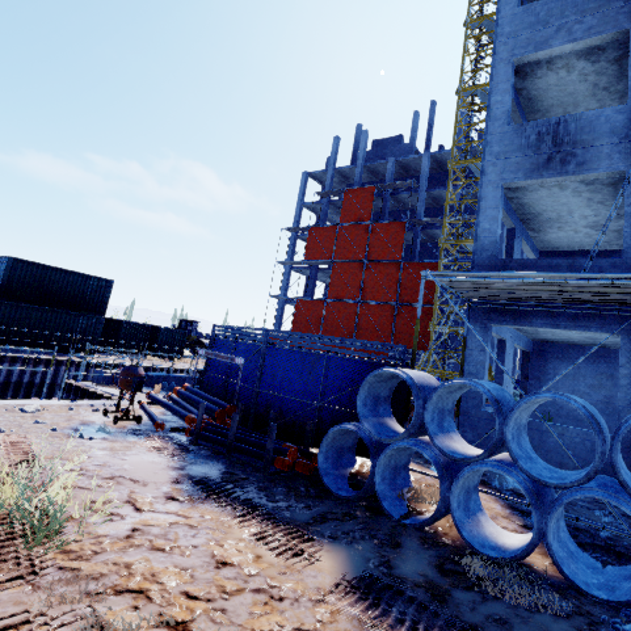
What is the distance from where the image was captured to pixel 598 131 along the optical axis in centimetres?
980

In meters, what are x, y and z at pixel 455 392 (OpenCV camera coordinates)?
(2.46, 1.32, 7.22)

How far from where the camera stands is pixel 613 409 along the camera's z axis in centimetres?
1523

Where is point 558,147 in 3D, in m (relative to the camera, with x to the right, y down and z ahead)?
(6.49, -4.48, 10.35)

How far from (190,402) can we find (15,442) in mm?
5112

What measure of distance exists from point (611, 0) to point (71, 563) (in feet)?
52.5

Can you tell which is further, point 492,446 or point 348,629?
point 492,446

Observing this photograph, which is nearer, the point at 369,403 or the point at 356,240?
the point at 369,403

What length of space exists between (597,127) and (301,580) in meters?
11.7

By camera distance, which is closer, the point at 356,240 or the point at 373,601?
the point at 373,601

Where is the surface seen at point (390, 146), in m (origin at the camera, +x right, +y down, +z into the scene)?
(9.07, -20.32, 48.06)

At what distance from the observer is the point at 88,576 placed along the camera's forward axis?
4356 millimetres

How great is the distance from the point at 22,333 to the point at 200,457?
22325mm

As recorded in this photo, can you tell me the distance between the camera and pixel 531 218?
14.3 metres

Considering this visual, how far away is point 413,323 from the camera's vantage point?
36.0m

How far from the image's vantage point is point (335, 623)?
4152 mm

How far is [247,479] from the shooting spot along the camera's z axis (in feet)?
25.5

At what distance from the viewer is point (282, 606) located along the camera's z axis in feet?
14.1

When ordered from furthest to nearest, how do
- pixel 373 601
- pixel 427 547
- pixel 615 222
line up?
pixel 615 222
pixel 427 547
pixel 373 601

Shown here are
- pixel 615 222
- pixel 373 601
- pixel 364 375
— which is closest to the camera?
pixel 373 601

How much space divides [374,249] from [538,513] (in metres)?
35.6

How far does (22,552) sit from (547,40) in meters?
15.4

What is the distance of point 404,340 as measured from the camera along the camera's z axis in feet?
119
